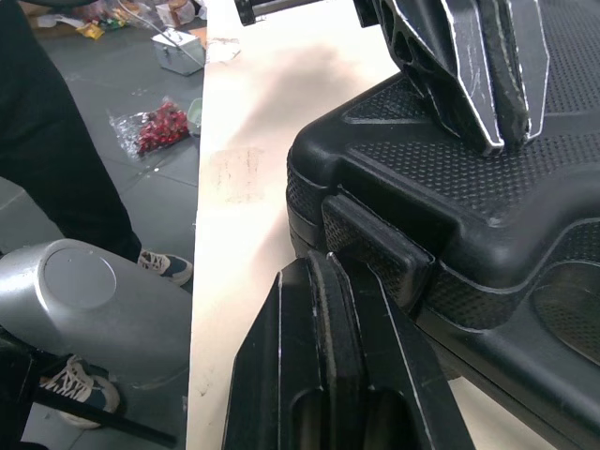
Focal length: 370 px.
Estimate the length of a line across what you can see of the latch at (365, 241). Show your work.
Physical span ≈ 3.3 cm
Edges: (321, 206), (423, 287)
Apparent span = √((423 − 321)² + (287 − 206)²) = 130 px
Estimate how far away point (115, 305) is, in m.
0.30
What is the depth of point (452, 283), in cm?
7.3
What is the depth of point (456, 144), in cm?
8.4
